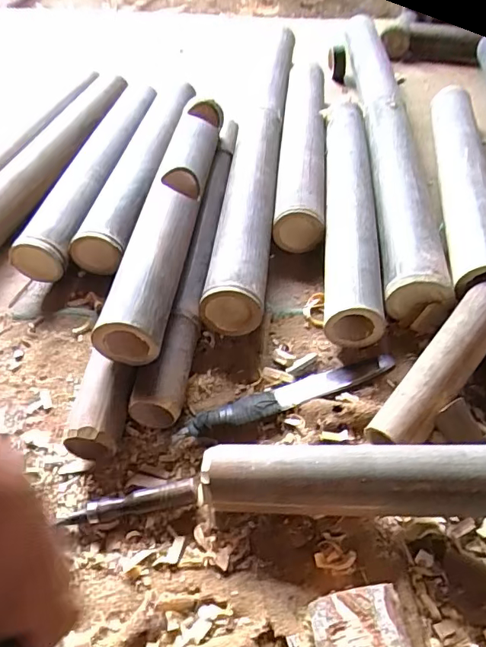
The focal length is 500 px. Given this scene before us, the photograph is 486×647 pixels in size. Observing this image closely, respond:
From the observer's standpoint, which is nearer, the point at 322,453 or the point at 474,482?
the point at 474,482

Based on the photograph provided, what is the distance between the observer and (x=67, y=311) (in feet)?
2.308

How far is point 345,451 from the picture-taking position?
46.2 centimetres

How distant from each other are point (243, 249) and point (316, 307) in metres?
0.126

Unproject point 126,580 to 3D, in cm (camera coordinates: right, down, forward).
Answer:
(-10.8, 24.0, 46.9)

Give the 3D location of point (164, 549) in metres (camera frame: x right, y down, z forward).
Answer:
(-0.076, 0.219, 0.484)

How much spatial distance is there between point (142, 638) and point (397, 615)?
21.3 cm

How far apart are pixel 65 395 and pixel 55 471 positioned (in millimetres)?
101

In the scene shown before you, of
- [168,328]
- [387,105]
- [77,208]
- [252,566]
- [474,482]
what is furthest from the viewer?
[387,105]

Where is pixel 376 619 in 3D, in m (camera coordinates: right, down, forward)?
(0.100, 0.222, 0.375)

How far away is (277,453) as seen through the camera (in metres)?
0.482

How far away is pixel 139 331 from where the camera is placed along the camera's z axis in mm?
524

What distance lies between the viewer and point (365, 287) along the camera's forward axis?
0.599 metres

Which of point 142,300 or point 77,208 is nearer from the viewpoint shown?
point 142,300

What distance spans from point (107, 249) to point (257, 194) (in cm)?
22.9

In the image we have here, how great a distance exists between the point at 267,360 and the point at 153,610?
0.296 m

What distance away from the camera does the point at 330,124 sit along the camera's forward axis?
2.900 ft

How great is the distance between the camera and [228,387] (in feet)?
1.994

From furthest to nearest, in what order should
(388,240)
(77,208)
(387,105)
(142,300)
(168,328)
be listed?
(387,105) → (77,208) → (388,240) → (168,328) → (142,300)

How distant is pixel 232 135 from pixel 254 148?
106mm

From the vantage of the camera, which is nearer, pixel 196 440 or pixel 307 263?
pixel 196 440

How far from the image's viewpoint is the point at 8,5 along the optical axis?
71.02 inches

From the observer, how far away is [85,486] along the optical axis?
539mm
